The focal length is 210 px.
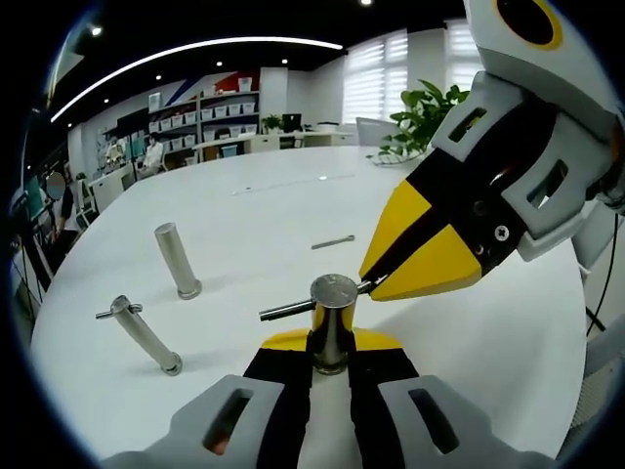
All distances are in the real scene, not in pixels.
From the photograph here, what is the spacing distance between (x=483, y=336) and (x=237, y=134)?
202.56 inches

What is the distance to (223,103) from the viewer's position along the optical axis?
360.5 centimetres

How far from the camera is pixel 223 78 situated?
11.242 feet

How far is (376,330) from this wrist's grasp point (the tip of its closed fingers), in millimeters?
38

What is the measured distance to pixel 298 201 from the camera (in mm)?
336

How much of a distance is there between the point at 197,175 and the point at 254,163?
0.661ft

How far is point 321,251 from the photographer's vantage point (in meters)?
0.217

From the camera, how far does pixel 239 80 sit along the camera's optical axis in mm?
3511

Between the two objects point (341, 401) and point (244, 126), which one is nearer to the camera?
point (341, 401)

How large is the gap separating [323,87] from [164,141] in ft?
13.205

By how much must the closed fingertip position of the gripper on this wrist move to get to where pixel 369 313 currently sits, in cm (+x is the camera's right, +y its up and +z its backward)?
(3.0, 0.2, -3.3)

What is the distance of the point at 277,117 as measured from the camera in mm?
2839

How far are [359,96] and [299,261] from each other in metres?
4.110

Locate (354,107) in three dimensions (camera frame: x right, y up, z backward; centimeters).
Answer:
(57.6, 254.3, -341.3)

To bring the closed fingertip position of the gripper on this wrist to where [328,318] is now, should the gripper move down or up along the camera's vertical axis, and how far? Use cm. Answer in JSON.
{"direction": "up", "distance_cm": 2.6}

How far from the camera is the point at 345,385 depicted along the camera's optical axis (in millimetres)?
100

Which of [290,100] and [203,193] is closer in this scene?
[203,193]

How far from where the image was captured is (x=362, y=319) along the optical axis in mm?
143

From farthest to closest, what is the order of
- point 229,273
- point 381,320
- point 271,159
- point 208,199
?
point 271,159 → point 208,199 → point 229,273 → point 381,320

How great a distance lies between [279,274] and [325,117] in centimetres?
504.9

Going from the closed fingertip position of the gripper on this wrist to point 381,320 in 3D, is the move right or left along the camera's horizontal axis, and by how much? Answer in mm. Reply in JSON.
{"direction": "right", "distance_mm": 38}

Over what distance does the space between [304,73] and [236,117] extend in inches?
85.37

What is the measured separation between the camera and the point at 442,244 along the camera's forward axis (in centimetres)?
6.6

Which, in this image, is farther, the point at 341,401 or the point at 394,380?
the point at 341,401

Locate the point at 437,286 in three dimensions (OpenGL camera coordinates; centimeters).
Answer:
(4.1, -1.7, -6.6)

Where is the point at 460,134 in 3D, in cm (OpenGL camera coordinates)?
(6.2, 4.8, -7.1)

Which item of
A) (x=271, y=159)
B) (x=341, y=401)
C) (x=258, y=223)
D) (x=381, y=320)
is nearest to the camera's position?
(x=341, y=401)
